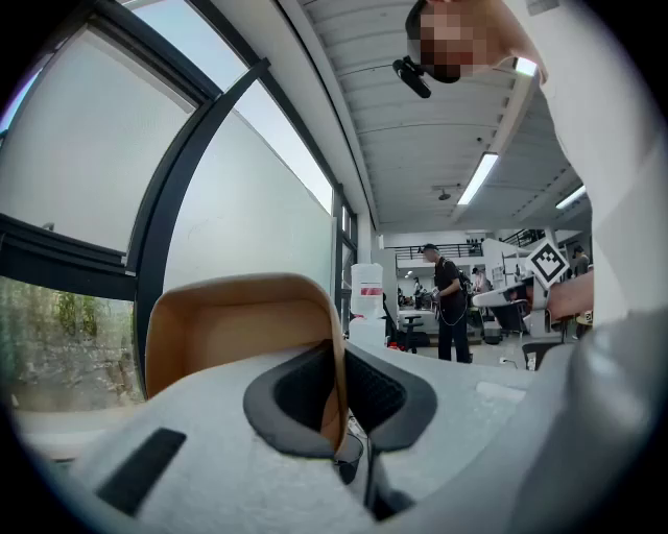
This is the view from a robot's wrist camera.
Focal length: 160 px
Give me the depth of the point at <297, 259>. 1.25 meters
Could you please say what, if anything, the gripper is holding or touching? The gripper's dark fingers are holding the edge of an open brown container.
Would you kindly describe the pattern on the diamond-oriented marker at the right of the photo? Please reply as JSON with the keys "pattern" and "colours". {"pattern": "blocky square fiducial-style code", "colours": ["black", "white"]}
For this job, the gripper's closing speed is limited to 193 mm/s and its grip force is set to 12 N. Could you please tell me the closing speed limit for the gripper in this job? The gripper's closing speed is limited to 193 mm/s.
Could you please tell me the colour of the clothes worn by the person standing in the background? Black
